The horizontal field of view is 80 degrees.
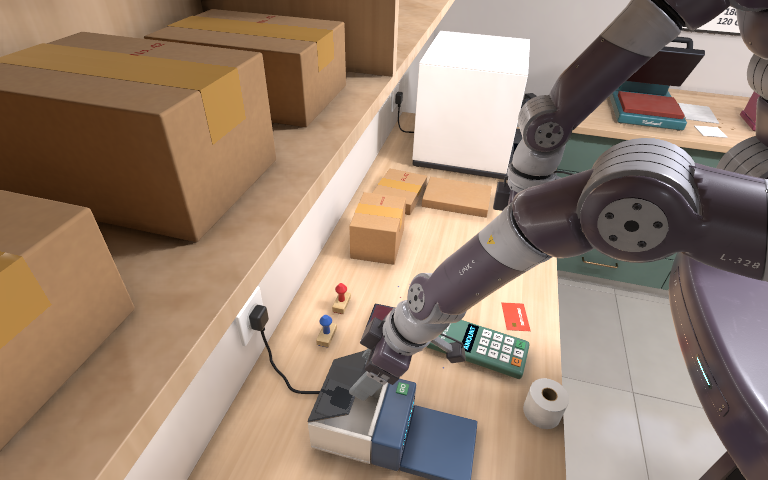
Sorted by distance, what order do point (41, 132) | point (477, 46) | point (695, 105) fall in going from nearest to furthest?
point (41, 132)
point (477, 46)
point (695, 105)

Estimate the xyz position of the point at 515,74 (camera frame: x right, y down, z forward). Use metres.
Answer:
(0.382, -0.480, 1.339)

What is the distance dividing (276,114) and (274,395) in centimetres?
63.1

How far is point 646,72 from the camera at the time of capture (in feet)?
6.41

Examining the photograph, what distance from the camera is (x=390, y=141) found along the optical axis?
1764 mm

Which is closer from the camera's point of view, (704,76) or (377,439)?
(377,439)

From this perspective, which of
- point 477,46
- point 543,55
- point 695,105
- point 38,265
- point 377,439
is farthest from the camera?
point 543,55

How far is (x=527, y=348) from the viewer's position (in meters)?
0.97

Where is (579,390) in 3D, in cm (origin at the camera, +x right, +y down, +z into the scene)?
(82.3, 63.4, 194.3)

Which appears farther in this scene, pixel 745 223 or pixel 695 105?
pixel 695 105

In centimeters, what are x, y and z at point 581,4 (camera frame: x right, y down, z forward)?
(93.4, -111.3, 218.1)

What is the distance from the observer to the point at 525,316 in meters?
1.08

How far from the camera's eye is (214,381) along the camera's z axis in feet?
2.64

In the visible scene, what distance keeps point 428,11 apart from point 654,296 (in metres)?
2.16

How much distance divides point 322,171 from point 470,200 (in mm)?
1069

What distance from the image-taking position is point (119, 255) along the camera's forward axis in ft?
0.97

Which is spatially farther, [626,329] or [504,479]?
[626,329]

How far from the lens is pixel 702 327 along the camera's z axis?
59.5cm

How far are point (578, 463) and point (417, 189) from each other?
3.897ft

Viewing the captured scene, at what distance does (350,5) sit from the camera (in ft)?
1.74

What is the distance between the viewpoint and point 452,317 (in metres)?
0.59

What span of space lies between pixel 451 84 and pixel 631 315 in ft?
5.23

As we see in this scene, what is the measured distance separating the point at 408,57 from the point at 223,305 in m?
0.49
